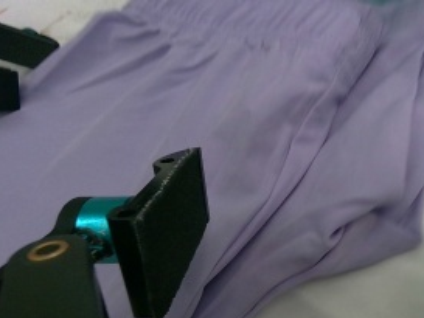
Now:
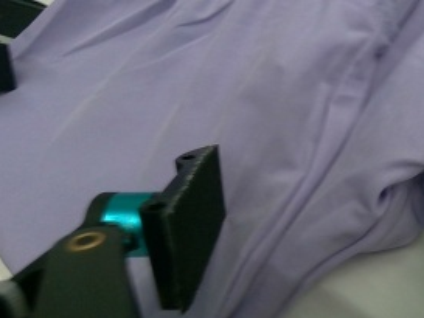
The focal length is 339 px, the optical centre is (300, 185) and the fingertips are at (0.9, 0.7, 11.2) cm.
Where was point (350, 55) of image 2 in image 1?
[310, 102]
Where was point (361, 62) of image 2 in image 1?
[320, 108]
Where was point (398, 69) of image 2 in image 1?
[353, 117]
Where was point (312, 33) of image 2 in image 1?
[279, 83]
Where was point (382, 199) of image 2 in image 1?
[336, 233]
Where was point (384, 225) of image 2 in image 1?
[337, 254]
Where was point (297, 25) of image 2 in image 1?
[269, 76]
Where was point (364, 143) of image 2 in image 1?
[323, 177]
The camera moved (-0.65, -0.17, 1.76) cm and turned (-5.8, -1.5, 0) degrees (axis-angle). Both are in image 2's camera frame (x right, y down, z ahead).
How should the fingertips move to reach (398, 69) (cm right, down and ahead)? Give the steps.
Same point in image 1: (353, 117)
Lens distortion: small
Without the rotation = (353, 117) rotated by (5.8, 1.5, 0) degrees = (364, 80)
Disparity in x = 364 - 398 = -34 px
Pixels from centre = 364 - 300 = 64 px
Depth = (focal length * move right - pixels from centre * move ahead) / disparity = (339 * (-0.65) - 64 * 1.76) / (-34) = (-220.35 - 112.64) / (-34) = -332.99 / (-34) = 9.8 cm
Right of the camera = (x - centre x) * depth / focal length = (398 - 300) * 9.8 / 339 = 2.8 cm
Down from the camera = (y - centre y) * depth / focal length = (69 - 185) * 9.8 / 339 = -3.4 cm
Offset = (right, down, depth) - fingertips = (2.8, -3.4, 9.8) - (0.9, 0.7, 11.2) = (1.9, -4.1, -1.4) cm
Would the fingertips close on that exact spot? no
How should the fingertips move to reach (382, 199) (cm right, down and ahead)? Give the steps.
Same point in image 1: (336, 233)
Lens distortion: small
Without the rotation = (336, 233) rotated by (5.8, 1.5, 0) degrees = (345, 198)
Disparity in x = 345 - 382 = -37 px
Pixels from centre = 345 - 300 = 45 px
Depth = (focal length * move right - pixels from centre * move ahead) / disparity = (339 * (-0.65) - 45 * 1.76) / (-37) = (-220.35 - 79.2) / (-37) = -299.55 / (-37) = 8.1 cm
Right of the camera = (x - centre x) * depth / focal length = (382 - 300) * 8.1 / 339 = 2.0 cm
Down from the camera = (y - centre y) * depth / focal length = (199 - 185) * 8.1 / 339 = 0.3 cm
Offset = (right, down, depth) - fingertips = (2.0, 0.3, 8.1) - (0.9, 0.7, 11.2) = (1.1, -0.4, -3.1) cm
Would the fingertips close on that exact spot? maybe
